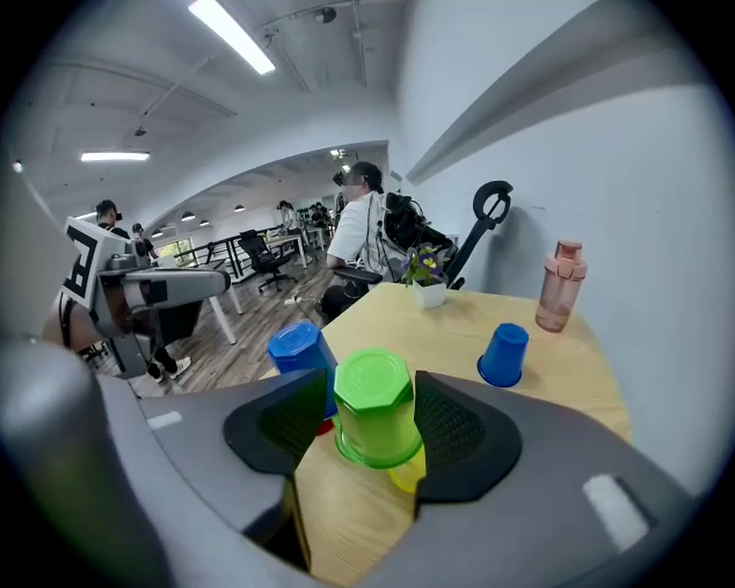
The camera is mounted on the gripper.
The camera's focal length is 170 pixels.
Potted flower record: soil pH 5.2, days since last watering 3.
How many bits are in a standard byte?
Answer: Eight bits
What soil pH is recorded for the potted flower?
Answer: The recorded soil pH for the potted flower is 5.2.
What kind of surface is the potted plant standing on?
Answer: It is standing on a light wood-coloured tabletop.
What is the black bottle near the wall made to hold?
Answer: The bottle is pink, not black; it's for drinks.
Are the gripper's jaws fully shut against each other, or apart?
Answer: Apart, so it's open
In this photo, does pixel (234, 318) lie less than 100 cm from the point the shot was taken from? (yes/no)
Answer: No
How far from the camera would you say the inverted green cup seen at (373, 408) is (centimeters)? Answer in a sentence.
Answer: The camera sees the inverted green cup seen at (373, 408) at a depth of 8.3 cm.
